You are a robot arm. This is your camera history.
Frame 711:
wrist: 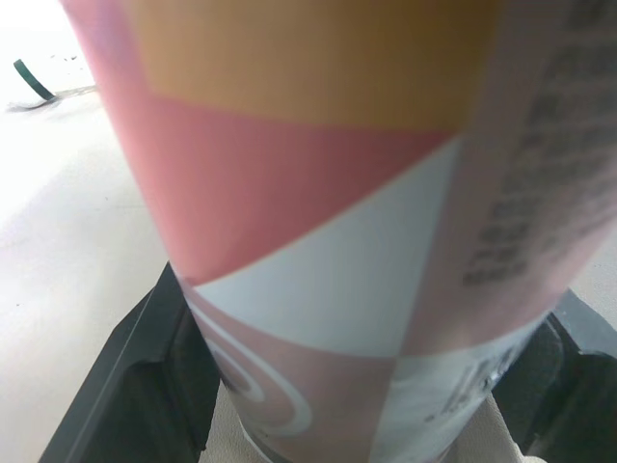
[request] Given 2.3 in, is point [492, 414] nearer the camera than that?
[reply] no
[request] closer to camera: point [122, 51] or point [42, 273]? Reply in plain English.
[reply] In the depth comparison of point [122, 51] and point [42, 273], the closer one is point [122, 51].
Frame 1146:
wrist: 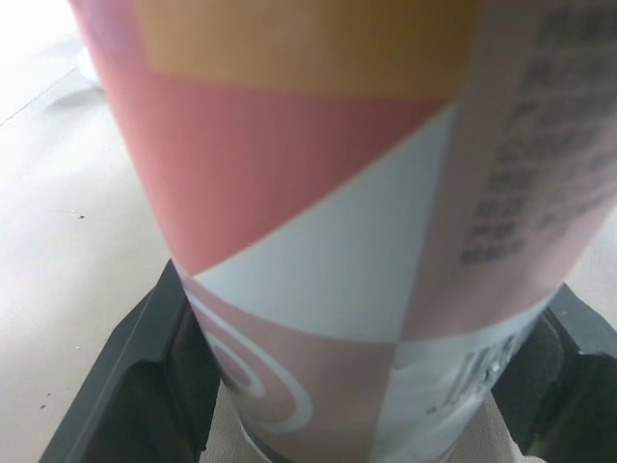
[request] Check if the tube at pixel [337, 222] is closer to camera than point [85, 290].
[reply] yes
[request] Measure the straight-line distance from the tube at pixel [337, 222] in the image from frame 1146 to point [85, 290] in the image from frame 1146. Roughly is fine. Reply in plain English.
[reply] Measured point to point, the tube at pixel [337, 222] in the image from frame 1146 and point [85, 290] in the image from frame 1146 are 4 in apart.
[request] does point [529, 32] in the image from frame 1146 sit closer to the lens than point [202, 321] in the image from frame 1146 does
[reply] yes
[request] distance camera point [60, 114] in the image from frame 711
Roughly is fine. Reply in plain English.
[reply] The scene depth at point [60, 114] in the image from frame 711 is 9 in.
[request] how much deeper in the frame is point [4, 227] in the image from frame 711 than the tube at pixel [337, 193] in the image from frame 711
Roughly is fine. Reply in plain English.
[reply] The distance from the camera to point [4, 227] in the image from frame 711 minus the distance to the tube at pixel [337, 193] in the image from frame 711 comes out to 5 in.
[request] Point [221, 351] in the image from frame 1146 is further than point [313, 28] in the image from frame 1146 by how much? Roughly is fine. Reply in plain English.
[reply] Taking point [313, 28] in the image from frame 1146 as the reference, point [221, 351] in the image from frame 1146 is farther away by 1 in.
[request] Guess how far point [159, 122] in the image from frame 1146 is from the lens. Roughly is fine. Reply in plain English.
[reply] The scene depth at point [159, 122] in the image from frame 1146 is 2 in.
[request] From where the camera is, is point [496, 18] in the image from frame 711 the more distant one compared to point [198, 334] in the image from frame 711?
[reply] no
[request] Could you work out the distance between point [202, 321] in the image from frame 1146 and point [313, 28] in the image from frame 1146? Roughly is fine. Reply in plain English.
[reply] Point [202, 321] in the image from frame 1146 and point [313, 28] in the image from frame 1146 sit about 2 in from each other.
